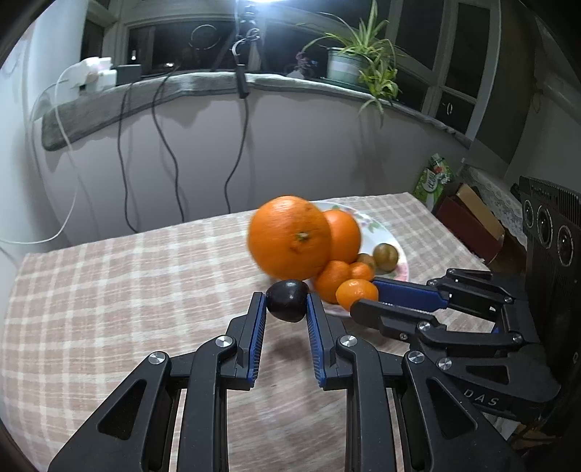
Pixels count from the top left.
Where along the depth axis is the spot at pixel [373, 227], counting from the camera? -> It's 29.5 cm away.
Give me the depth of the spot at pixel [191, 312]. -> It's 19.7 cm away.
In terms of distance from the camera, by what margin does the spot at pixel [180, 150] exceed the spot at pixel [125, 356]? -> 22.8 cm farther.
How far apart are the spot at pixel [192, 94] and the spot at pixel [373, 227] in real space, point to point? -> About 36.7 cm.
Distance from camera to the spot at pixel [427, 102]: does it exceed 300 cm? Write 1 for yes and 0 for no. -> 0
At what distance from the camera does the spot at pixel [395, 224] appear? -> 36.6 cm, roughly.
For this image, determine the depth of the spot at pixel [192, 94]. -> I'd estimate 29.8 cm.
